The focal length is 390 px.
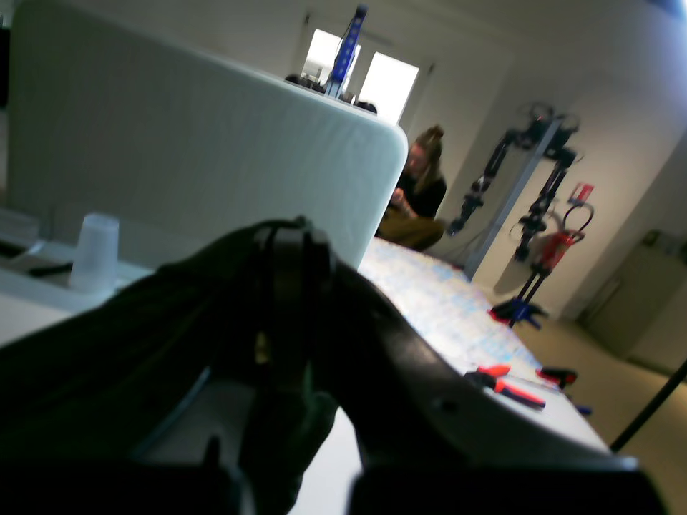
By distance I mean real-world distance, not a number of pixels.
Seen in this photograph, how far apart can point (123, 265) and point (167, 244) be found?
10.2 cm

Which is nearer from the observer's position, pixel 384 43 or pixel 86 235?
pixel 86 235

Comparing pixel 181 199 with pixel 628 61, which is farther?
pixel 628 61

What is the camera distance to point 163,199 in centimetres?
76.0

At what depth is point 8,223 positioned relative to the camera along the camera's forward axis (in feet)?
2.208

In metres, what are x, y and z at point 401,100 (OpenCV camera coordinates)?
(0.495, -1.377, 3.514)

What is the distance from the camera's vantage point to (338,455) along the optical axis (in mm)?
583

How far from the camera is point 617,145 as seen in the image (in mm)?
3598

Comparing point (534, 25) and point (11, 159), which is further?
point (534, 25)

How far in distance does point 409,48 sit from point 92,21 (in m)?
3.199

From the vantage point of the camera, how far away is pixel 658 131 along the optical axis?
3.571 metres

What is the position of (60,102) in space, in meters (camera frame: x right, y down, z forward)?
(-0.516, -0.283, 0.661)

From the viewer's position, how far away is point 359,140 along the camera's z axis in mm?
753

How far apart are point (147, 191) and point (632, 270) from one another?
4433 mm

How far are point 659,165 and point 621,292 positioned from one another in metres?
1.174

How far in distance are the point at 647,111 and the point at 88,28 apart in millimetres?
4194

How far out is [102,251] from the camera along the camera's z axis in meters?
0.667

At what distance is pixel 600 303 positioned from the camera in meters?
4.137

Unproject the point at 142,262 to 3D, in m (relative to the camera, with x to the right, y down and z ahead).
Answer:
(-0.440, 0.010, 0.816)

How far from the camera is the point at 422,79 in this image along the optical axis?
3453 mm

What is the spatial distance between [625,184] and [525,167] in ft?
7.426
